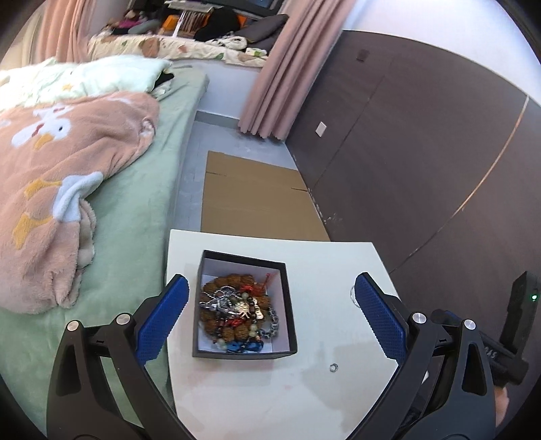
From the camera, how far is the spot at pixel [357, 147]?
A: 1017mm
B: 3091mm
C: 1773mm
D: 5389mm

A

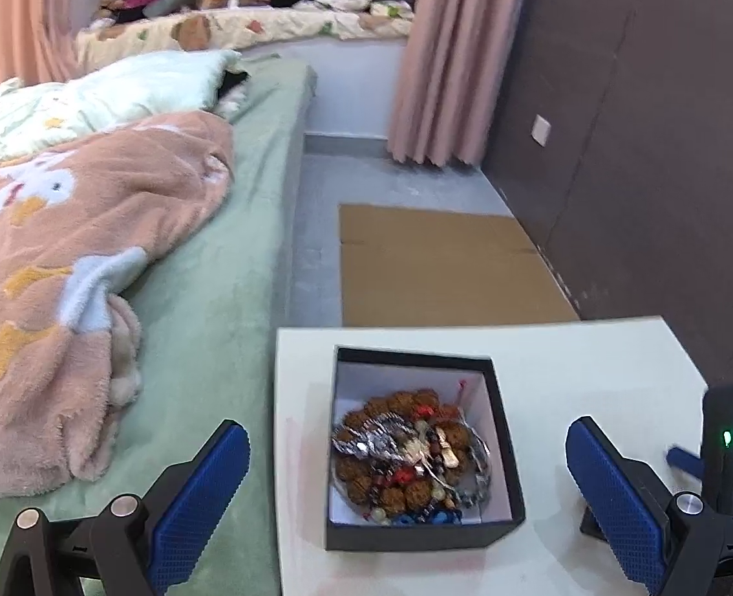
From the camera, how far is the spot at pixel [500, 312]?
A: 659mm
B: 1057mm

B

